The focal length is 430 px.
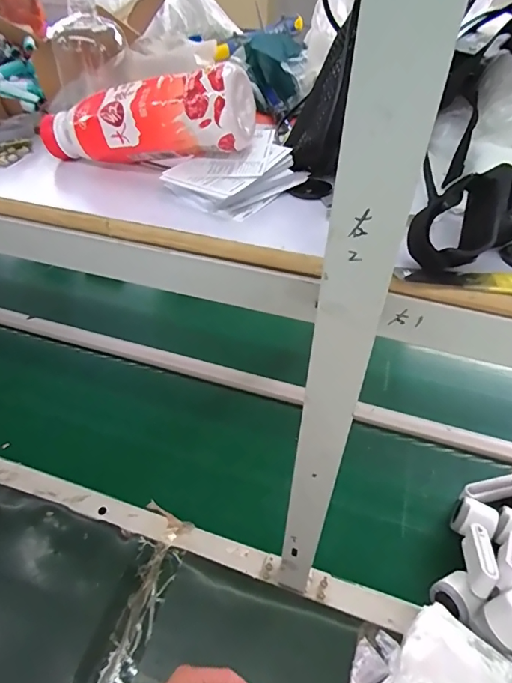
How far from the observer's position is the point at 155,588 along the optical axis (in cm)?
63.7

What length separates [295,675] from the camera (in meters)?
0.595

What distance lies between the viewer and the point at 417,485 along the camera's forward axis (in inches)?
30.52

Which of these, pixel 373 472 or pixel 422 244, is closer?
pixel 422 244

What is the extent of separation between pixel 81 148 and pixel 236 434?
0.565 metres

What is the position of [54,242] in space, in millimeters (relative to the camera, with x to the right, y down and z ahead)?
(-175, -86, 376)

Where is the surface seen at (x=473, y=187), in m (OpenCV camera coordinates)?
(0.149, -0.105, 0.297)

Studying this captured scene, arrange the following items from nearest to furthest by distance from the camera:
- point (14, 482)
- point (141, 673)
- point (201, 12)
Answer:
point (141, 673), point (201, 12), point (14, 482)

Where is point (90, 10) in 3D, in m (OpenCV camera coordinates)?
(-0.154, -0.308, 0.404)

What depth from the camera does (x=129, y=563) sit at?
0.667 meters

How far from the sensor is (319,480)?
1.376ft

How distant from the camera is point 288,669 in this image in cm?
59.9

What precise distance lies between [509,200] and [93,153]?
351 mm

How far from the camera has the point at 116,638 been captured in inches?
23.68

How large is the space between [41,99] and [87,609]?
2.213ft

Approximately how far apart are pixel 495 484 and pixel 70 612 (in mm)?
694

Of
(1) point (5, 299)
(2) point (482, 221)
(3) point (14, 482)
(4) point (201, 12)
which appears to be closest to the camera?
(2) point (482, 221)

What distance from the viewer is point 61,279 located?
136.9cm

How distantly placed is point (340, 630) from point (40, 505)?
50.9 centimetres

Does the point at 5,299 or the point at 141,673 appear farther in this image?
the point at 5,299

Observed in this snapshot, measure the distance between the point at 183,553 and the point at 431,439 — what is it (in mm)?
503

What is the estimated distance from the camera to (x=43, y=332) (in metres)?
1.034

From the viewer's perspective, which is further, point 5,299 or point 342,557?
point 5,299
